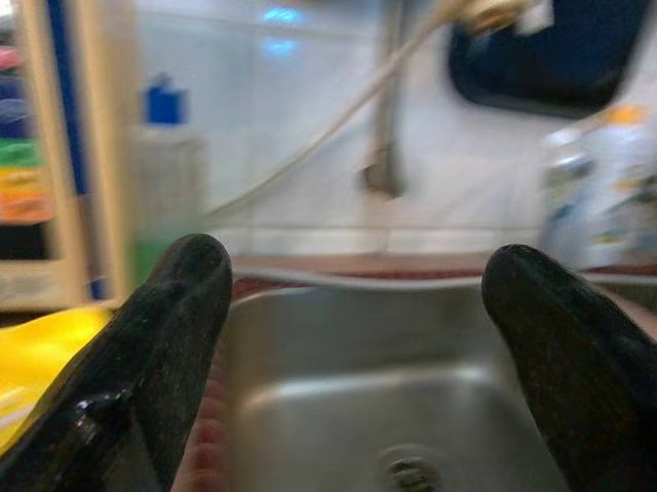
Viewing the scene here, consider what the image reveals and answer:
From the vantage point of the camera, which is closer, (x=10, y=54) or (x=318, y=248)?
(x=10, y=54)

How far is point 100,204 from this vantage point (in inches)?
12.48

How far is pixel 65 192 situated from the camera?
0.307 m

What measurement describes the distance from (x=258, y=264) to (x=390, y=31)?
33.2 centimetres

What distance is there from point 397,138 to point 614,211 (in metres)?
0.325

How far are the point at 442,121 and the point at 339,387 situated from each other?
0.380 metres

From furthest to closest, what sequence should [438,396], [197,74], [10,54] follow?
[438,396] > [197,74] > [10,54]

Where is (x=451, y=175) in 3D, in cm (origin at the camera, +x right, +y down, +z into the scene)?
(17.0, -10.0, 58.6)

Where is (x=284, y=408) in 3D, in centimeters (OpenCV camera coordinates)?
(-5.7, 19.8, 50.1)

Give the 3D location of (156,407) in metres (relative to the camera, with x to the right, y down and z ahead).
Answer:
(-0.027, 0.025, 0.063)

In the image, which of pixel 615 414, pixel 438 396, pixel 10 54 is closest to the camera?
pixel 615 414

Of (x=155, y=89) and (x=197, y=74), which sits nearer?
(x=155, y=89)

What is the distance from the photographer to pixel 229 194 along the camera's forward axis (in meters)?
0.516

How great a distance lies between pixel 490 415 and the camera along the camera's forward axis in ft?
1.718

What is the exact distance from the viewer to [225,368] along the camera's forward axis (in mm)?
385

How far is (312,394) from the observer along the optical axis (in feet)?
1.712

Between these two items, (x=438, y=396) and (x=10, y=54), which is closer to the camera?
(x=10, y=54)

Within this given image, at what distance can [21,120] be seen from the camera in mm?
286

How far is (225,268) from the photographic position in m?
0.096

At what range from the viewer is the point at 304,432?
474mm

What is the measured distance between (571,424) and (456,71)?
529 mm

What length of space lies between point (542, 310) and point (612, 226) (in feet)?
2.027

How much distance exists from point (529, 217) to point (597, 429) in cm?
64.2
